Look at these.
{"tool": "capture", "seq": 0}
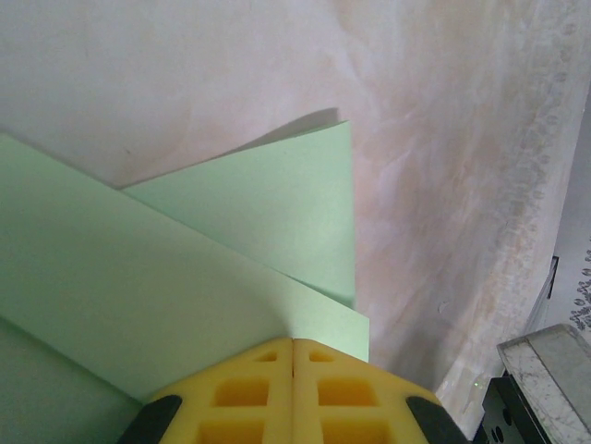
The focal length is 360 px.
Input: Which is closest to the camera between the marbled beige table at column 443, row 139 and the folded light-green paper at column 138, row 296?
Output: folded light-green paper
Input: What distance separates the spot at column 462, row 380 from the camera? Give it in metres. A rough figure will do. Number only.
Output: 0.26
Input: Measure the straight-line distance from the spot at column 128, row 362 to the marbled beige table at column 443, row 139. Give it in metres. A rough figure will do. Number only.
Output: 0.13
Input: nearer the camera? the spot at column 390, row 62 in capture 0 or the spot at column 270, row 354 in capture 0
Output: spot at column 270, row 354 in capture 0
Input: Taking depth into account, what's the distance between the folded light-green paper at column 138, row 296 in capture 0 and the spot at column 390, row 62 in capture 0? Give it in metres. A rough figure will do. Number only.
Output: 0.09
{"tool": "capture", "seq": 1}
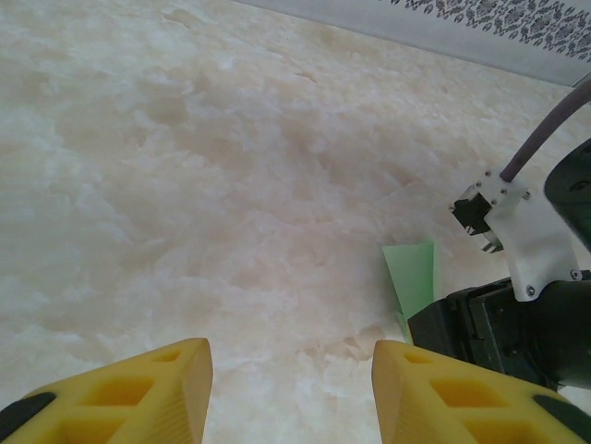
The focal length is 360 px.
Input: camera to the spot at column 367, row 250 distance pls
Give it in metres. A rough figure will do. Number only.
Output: 0.35
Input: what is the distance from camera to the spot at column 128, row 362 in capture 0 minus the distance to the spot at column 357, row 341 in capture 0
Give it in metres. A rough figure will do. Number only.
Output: -0.06
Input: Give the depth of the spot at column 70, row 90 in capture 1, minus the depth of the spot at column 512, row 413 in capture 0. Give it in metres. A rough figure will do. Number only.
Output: 0.17
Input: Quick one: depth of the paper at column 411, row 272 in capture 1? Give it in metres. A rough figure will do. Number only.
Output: 0.35
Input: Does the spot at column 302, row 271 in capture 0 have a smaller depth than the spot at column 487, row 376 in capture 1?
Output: no
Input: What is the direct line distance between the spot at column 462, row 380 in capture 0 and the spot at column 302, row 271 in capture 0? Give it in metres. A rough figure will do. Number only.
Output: 0.23
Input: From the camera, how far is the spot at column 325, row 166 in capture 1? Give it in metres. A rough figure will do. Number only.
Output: 0.38
